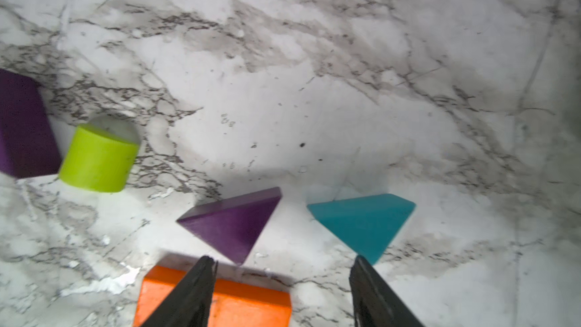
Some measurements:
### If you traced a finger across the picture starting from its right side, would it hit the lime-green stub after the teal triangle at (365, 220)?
Yes.

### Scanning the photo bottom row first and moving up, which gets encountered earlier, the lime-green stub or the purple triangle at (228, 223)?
The purple triangle.

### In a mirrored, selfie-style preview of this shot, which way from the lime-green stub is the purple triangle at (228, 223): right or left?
Left.

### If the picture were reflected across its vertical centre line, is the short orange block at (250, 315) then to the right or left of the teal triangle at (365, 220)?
Right.

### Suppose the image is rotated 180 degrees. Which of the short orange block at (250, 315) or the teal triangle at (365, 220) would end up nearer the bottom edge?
The teal triangle.

